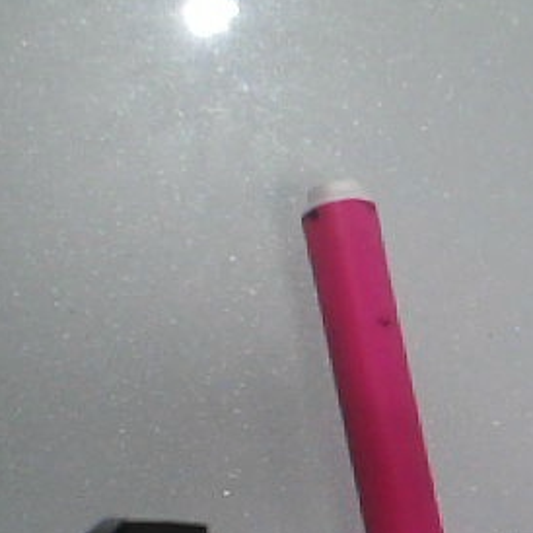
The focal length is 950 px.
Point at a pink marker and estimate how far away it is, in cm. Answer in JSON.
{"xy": [341, 220], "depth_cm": 19.0}
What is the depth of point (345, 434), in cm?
20.0
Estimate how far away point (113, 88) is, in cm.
20.7
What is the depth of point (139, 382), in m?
0.200
